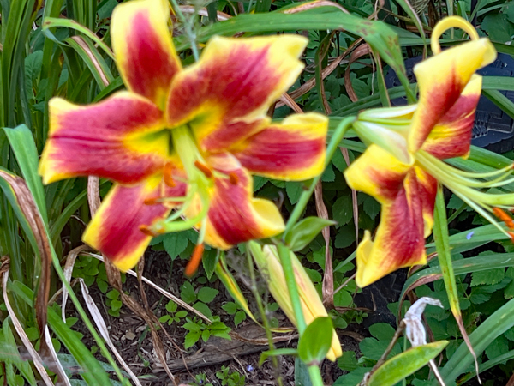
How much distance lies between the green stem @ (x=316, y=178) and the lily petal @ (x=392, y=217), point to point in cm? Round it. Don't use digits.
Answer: Seven centimetres
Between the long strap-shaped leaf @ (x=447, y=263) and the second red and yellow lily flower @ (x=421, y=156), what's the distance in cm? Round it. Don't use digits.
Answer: Eight centimetres
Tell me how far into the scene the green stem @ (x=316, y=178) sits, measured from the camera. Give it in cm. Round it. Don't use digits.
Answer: Forty-seven centimetres
